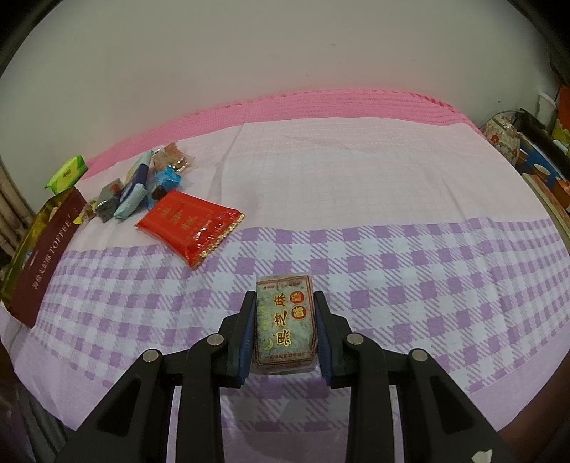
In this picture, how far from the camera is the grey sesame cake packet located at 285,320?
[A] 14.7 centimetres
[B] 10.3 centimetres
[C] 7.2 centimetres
[B]
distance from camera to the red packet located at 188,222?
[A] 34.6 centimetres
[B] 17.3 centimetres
[B]
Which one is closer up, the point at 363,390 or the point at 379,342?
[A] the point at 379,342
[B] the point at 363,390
[B]
